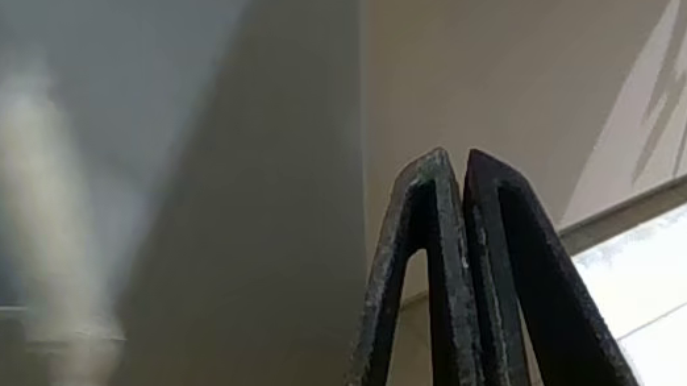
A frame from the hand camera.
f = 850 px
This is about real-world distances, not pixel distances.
I'd like to know the distance between the spot at pixel <498, 135> and the spot at pixel <186, 81>. Reply in plain English.
Around 62.0 cm, point to point.

What's the camera's distance to the spot at pixel <188, 28>? Reply in plain English.
Maybe 78.7 cm.

Would the spot at pixel <498, 135> be farther from the viewpoint than the spot at pixel <186, 81>? (yes/no)
yes

The spot at pixel <15, 214> — depth? Reply in plain English.
Depth: 78.9 cm.

What's the depth to the spot at pixel <67, 186>? Reply in plain English.
Around 80.3 cm.

what is distance between the spot at pixel <67, 186> and the spot at pixel <188, 28>
Reply in plain English.
approx 18.4 cm

